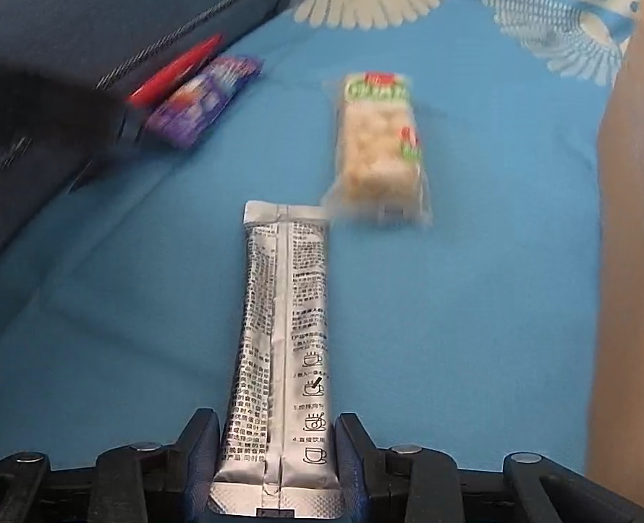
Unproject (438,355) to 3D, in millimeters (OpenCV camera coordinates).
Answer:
(49, 38, 218)

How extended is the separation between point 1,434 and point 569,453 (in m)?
0.228

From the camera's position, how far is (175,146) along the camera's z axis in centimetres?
31.2

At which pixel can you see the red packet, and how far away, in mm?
(179,70), 329 mm

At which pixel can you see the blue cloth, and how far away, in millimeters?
[501, 262], 255 millimeters

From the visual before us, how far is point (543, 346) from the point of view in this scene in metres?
0.222

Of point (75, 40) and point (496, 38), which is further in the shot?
point (496, 38)

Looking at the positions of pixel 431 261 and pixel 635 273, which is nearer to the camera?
pixel 635 273

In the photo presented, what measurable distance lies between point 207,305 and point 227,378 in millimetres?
39

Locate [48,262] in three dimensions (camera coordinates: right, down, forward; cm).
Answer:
(-14.1, -0.1, 25.5)

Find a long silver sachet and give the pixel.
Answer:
(284, 334)

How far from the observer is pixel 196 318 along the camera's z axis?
0.228 meters

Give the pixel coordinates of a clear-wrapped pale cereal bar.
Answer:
[381,146]

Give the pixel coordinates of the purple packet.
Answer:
[204,95]

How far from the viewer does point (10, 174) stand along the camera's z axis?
0.259 m

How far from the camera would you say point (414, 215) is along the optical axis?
0.882 feet

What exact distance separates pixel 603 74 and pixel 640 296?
31.8 cm

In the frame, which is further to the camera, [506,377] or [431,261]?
[431,261]

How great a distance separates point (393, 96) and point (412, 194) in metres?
0.080

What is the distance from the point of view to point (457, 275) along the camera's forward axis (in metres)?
0.249

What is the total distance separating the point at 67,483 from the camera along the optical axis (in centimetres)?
7.9

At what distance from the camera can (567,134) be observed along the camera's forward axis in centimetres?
33.5
